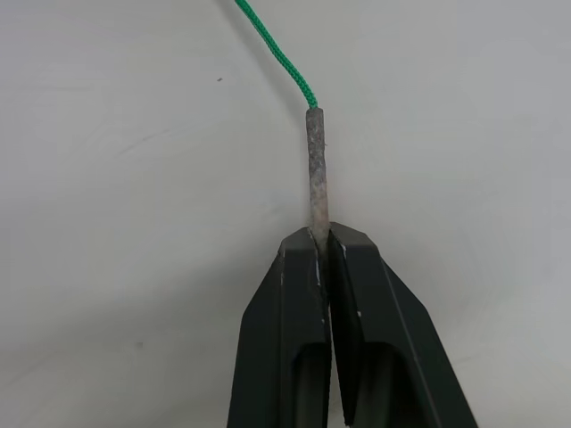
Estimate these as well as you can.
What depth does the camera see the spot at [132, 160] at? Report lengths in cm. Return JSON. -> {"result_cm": 10.2}
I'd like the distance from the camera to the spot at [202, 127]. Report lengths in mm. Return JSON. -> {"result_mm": 104}
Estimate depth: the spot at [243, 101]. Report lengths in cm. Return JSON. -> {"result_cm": 10.6}
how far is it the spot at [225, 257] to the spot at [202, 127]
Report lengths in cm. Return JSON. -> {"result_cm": 3.9}
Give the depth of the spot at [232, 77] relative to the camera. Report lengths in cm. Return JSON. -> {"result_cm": 10.7}
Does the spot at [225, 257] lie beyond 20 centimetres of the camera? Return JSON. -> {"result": false}
